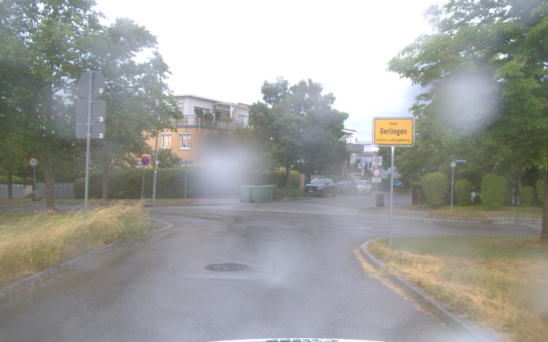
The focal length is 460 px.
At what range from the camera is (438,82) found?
12.8 meters

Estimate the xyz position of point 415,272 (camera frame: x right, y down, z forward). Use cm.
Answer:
(193, 141, 650)

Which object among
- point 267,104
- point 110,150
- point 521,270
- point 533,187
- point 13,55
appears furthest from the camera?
point 267,104

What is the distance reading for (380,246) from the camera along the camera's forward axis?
8790 millimetres

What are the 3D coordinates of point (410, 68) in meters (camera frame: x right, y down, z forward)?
(3.49, -2.51, 12.20)

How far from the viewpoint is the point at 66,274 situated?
6856 mm

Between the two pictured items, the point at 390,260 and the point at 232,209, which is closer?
the point at 390,260

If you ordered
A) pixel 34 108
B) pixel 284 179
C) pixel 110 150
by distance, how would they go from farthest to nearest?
1. pixel 284 179
2. pixel 34 108
3. pixel 110 150

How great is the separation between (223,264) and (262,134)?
2566 cm

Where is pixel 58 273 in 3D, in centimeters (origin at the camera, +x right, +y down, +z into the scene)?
(-325, 149, 683)

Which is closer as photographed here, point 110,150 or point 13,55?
point 13,55

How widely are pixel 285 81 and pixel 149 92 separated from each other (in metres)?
20.0

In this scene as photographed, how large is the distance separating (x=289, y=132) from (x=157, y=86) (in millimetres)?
14175

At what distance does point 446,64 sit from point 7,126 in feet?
68.1

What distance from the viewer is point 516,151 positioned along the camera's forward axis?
12.7 metres

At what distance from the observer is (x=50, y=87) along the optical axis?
16891mm

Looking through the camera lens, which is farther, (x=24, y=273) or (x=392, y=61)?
(x=392, y=61)

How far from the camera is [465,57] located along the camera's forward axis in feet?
38.6

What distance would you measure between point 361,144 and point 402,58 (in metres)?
3.43

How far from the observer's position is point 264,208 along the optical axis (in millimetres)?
27465

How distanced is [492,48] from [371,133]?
3605 millimetres

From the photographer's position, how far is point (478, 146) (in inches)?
484

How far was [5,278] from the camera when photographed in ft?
18.6
